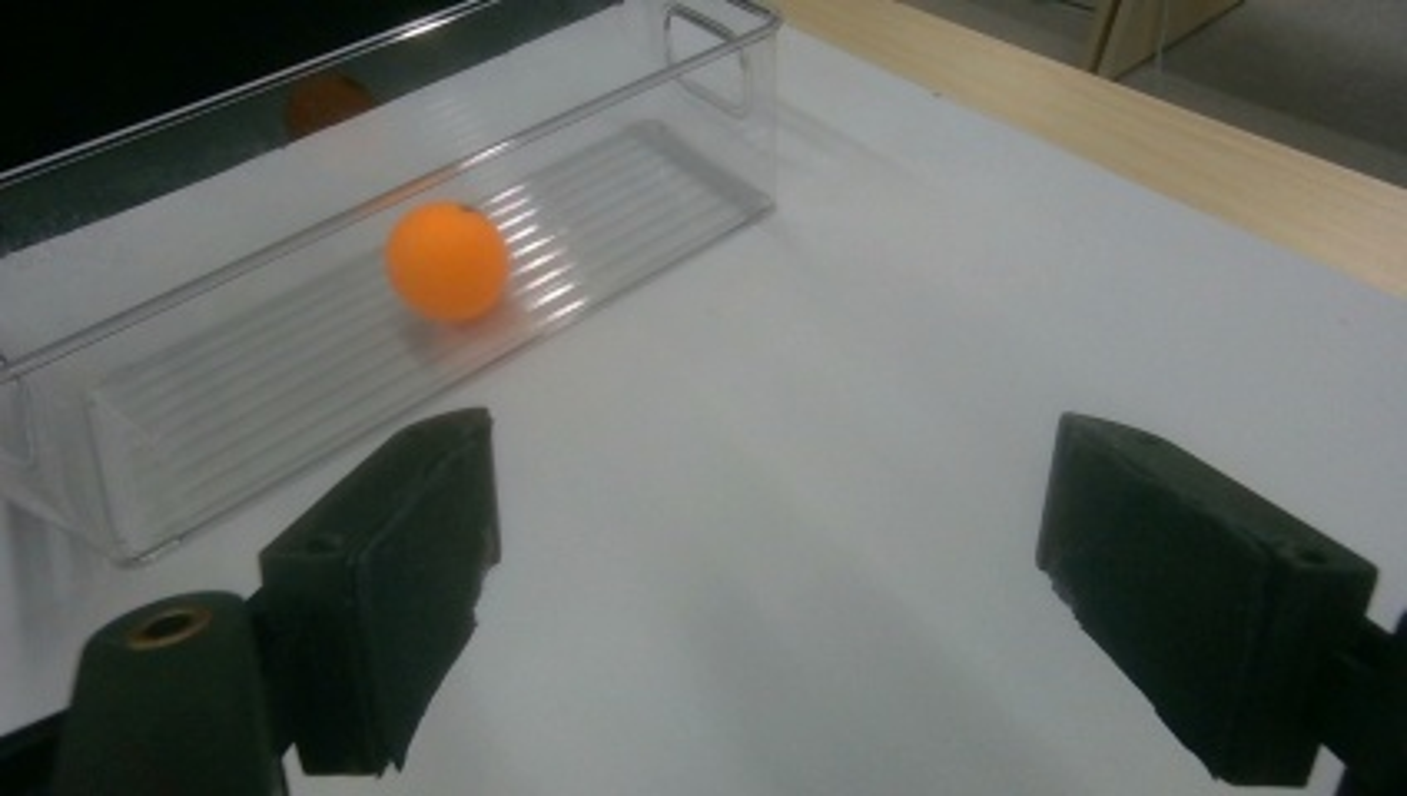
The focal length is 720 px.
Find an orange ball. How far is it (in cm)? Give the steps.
Position in the image: (446, 253)
Edges: (386, 262), (509, 262)
Size in the image = 509 − 386 = 123 px
Actual size ≈ 3.9 cm
Distance from the camera = focal length × actual size ÷ size in the image = 720 × 3.9 ÷ 123 = 22.8 cm
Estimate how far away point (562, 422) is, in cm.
22.9
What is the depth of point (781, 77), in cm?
35.0
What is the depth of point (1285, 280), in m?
0.240
